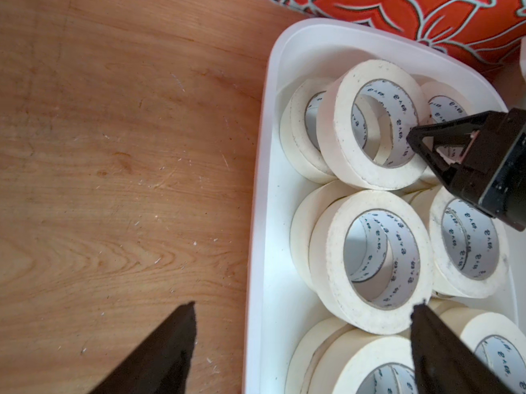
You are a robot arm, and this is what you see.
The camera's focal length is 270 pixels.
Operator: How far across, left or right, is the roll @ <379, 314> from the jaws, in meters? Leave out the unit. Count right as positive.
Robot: 0.066
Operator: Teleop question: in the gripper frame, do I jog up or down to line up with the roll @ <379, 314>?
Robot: down
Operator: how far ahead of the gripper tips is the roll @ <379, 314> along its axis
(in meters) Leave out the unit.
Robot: 0.083
